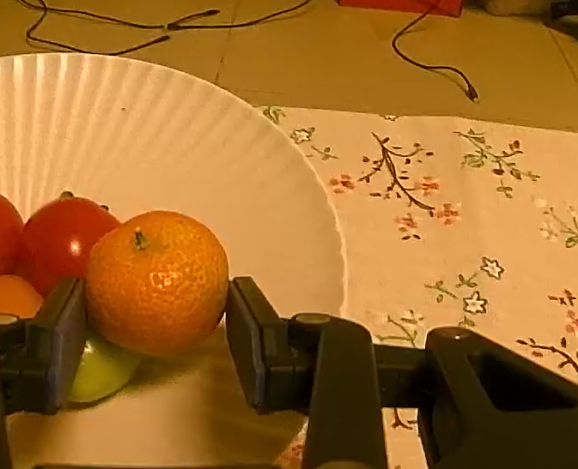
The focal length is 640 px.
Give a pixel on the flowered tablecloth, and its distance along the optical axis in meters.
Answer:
[548,249], 0.242 meters

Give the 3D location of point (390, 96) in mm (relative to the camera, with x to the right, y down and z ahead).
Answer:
(148, -192, 892)

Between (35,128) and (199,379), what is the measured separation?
125 mm

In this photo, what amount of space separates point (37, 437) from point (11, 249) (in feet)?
0.201

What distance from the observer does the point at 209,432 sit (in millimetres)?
156

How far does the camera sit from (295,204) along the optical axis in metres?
0.202

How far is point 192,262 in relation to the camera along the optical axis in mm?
144

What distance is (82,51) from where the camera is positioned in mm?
906

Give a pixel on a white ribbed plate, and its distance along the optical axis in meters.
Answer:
[33,121], 0.233 meters

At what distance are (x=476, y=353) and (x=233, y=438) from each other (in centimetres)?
8.3

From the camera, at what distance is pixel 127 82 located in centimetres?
23.9

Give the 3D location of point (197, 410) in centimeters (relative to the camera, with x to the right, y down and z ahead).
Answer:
(-2.3, 4.7, 16.4)

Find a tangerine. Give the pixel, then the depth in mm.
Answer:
(157, 281), 140 mm

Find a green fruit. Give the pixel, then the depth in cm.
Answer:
[106,369], 16.3 cm

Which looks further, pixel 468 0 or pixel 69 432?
pixel 468 0

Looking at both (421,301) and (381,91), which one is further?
(381,91)

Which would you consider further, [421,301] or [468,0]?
[468,0]

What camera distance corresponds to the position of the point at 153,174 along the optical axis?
8.92 inches

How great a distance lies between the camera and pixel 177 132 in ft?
0.754

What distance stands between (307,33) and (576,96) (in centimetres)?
45.2

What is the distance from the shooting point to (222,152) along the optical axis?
0.730 ft
